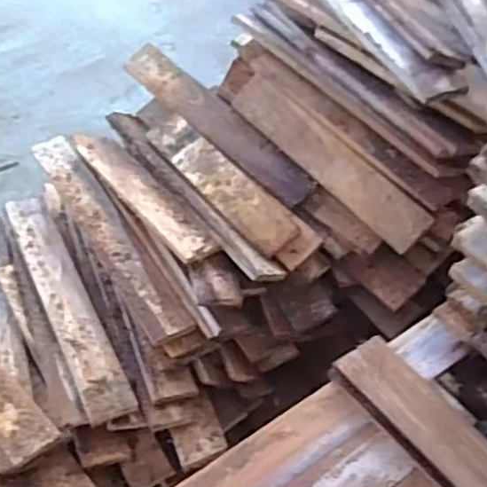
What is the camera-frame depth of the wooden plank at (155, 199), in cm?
107.1
